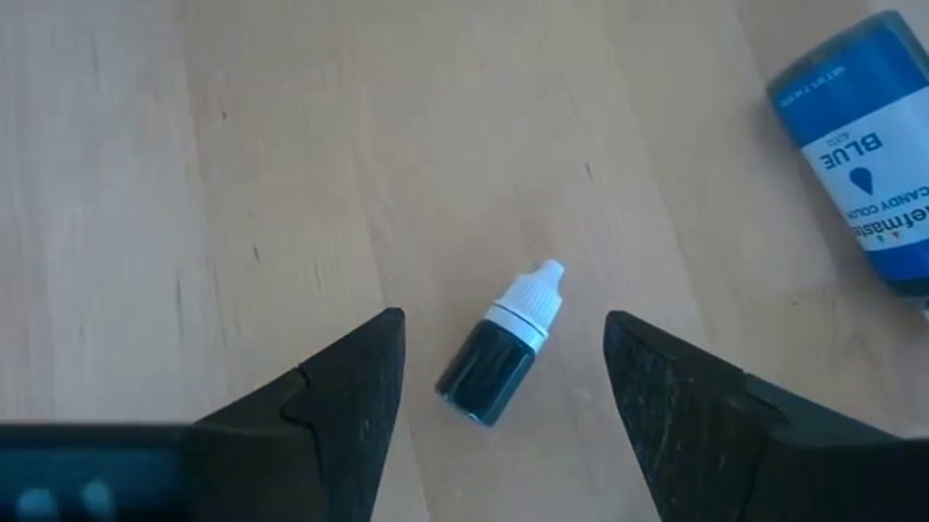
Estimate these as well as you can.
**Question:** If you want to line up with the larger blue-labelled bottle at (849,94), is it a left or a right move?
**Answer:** right

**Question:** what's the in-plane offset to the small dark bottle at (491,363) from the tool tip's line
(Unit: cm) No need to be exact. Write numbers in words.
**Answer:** zero centimetres left and one centimetre down

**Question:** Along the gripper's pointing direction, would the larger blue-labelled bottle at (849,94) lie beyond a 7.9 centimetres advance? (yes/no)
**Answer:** no

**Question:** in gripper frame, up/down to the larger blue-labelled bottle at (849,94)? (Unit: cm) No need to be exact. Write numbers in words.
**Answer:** five centimetres up

